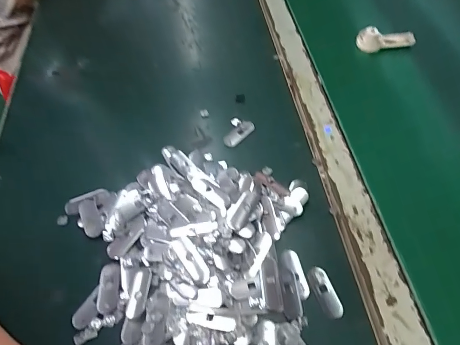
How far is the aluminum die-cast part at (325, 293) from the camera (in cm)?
35.5
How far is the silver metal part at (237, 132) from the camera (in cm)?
48.6
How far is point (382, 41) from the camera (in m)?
0.59
